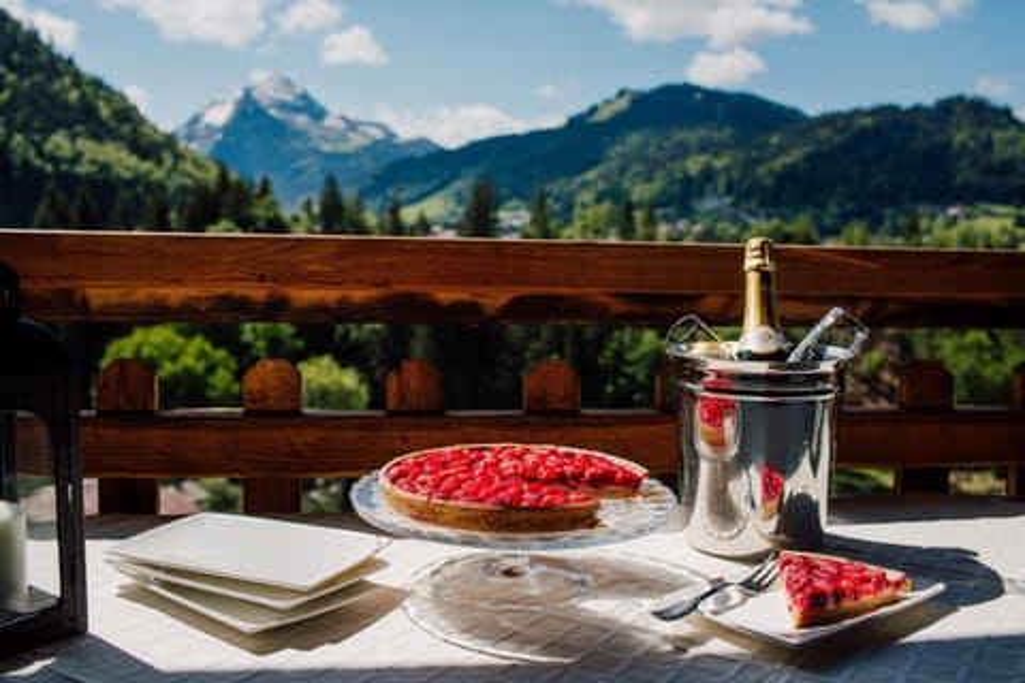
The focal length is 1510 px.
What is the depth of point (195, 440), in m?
2.011
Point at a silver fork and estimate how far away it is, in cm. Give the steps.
Pixel: (720, 585)
Endpoints: (656, 615), (778, 566)
Apparent size = √((778 − 656)² + (615 − 566)²) = 131 px
True size ≈ 12.4 cm
Distance = focal length × true size ÷ apparent size = 1510 × 12.4 ÷ 131 = 142.9 cm
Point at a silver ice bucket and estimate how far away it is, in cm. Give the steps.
Pixel: (754, 447)
Endpoints: (752, 556), (759, 361)
Apparent size = √((759 − 752)² + (556 − 361)²) = 195 px
True size ≈ 20.3 cm
Distance = focal length × true size ÷ apparent size = 1510 × 20.3 ÷ 195 = 157.2 cm
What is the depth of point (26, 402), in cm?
126.3
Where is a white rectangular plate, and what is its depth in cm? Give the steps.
Pixel: (250, 549)
Endpoints: (109, 549), (372, 553)
Apparent size = √((372 − 109)² + (553 − 549)²) = 263 px
True size ≈ 25.2 cm
Distance = focal length × true size ÷ apparent size = 1510 × 25.2 ÷ 263 = 144.7 cm
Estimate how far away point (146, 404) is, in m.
2.025
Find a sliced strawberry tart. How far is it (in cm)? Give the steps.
Pixel: (507, 485)
Endpoints: (381, 487), (641, 483)
Apparent size = √((641 − 381)² + (487 − 483)²) = 260 px
True size ≈ 25.6 cm
Distance = focal length × true size ÷ apparent size = 1510 × 25.6 ÷ 260 = 148.7 cm
